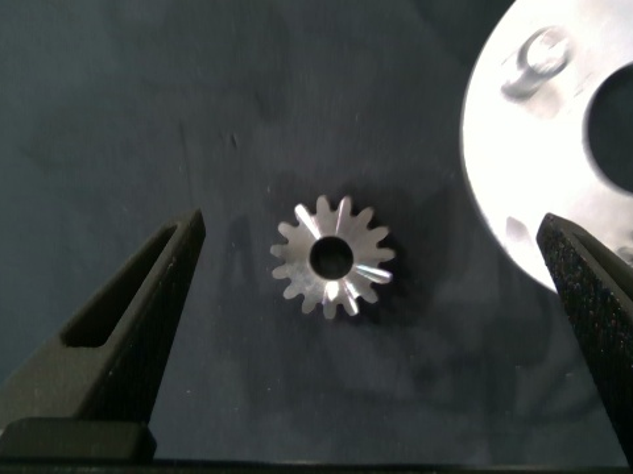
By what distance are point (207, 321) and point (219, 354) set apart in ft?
0.048

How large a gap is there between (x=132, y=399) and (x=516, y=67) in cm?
14.8

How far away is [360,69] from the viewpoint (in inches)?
6.46

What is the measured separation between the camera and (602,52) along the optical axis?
15.0 cm

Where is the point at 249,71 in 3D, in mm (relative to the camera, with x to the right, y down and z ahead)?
(-26, -64, 167)

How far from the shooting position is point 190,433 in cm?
18.1

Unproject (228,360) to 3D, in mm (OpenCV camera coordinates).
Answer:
(-36, 51, 177)

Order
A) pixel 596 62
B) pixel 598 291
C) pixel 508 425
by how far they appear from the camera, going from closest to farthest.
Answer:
pixel 598 291
pixel 596 62
pixel 508 425

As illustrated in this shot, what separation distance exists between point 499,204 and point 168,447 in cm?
16.7

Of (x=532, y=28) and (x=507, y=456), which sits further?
(x=507, y=456)

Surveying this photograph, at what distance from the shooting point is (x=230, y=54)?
167 millimetres

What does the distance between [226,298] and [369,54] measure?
112mm

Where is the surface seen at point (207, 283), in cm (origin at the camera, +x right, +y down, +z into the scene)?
(-4.4, 1.9, 17.5)

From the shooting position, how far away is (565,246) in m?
0.106

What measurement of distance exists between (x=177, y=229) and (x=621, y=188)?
161 mm

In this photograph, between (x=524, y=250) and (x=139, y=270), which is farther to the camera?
(x=524, y=250)

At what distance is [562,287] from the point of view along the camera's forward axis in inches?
4.25

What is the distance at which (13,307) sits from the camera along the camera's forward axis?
0.182 meters

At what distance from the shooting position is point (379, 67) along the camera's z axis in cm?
16.3

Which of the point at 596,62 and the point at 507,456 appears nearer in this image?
the point at 596,62

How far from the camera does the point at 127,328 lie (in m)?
0.081

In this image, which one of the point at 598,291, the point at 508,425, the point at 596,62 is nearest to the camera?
the point at 598,291

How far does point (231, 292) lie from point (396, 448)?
9.4 cm
